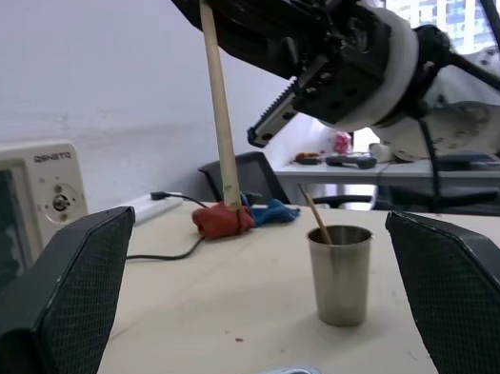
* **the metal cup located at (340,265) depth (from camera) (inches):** 14
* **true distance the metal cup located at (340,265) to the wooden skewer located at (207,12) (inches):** 10
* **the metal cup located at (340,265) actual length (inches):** 4
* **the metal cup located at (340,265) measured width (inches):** 2
